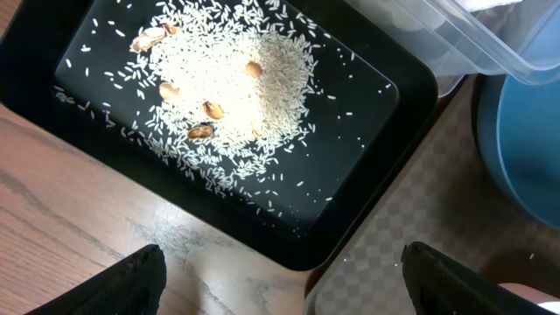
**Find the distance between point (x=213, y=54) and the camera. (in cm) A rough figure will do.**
About 23 cm

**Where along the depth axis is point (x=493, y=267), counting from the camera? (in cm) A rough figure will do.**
About 29 cm

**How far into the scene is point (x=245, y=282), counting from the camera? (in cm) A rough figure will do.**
About 27 cm

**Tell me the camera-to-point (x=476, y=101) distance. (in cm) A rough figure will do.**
About 26 cm

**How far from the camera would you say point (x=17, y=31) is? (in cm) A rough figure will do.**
About 18 cm

